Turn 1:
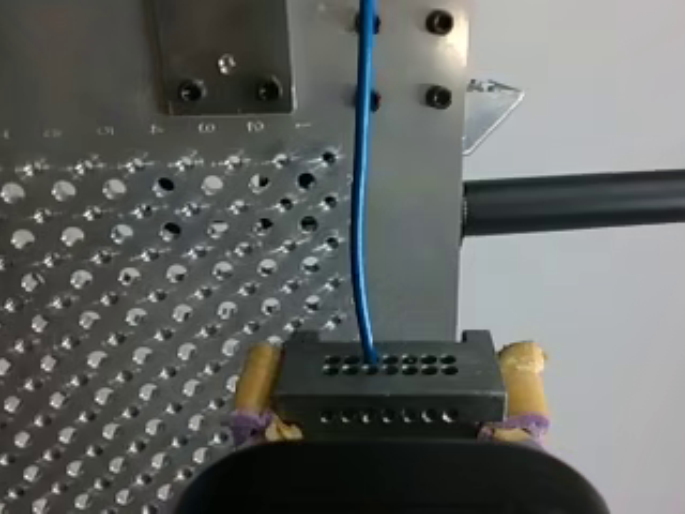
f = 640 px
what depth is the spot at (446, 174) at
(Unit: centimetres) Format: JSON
{"value_cm": 29}
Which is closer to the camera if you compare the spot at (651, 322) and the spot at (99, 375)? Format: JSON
{"value": "spot at (99, 375)"}
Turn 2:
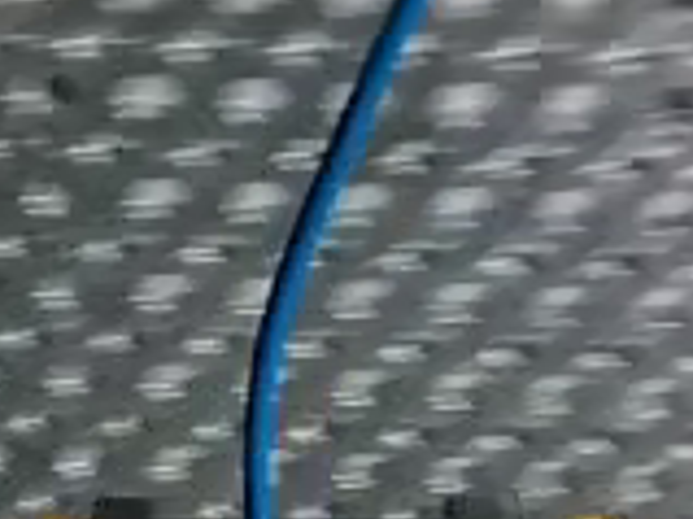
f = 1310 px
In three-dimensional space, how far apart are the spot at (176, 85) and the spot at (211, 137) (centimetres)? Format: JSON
{"value_cm": 1}
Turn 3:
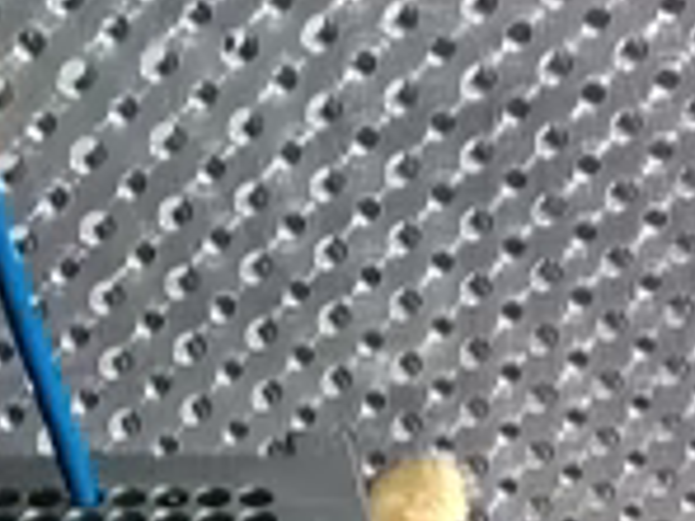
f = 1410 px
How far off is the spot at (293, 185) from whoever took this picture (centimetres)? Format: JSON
{"value_cm": 36}
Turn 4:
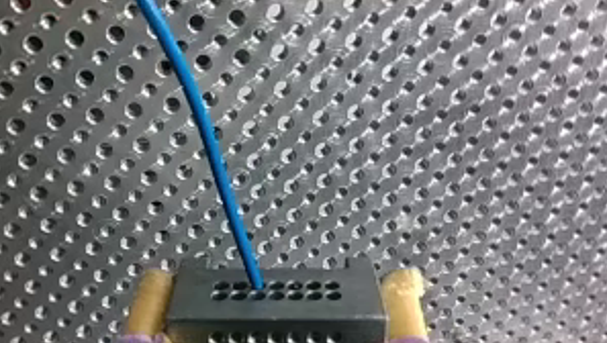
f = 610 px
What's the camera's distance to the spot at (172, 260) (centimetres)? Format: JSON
{"value_cm": 37}
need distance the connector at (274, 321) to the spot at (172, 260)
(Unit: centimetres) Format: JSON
{"value_cm": 27}
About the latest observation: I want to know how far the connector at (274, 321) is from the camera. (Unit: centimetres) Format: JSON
{"value_cm": 11}
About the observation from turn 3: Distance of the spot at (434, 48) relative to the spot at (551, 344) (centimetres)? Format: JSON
{"value_cm": 10}
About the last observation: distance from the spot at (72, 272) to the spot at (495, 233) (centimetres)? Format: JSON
{"value_cm": 27}
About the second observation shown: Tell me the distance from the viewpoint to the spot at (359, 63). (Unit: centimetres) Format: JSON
{"value_cm": 25}
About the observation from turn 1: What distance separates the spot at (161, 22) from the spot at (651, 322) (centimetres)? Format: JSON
{"value_cm": 30}
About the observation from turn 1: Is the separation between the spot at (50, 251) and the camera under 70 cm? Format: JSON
{"value": true}
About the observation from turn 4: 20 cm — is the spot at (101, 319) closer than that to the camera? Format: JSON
{"value": false}
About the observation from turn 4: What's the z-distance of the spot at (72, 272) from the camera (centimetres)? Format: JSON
{"value_cm": 36}
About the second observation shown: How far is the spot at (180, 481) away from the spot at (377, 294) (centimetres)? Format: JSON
{"value_cm": 6}
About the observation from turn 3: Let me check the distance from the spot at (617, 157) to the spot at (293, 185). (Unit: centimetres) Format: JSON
{"value_cm": 9}
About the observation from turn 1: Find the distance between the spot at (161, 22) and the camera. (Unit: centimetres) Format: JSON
{"value_cm": 26}
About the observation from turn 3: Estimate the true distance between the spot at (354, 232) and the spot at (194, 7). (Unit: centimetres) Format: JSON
{"value_cm": 7}
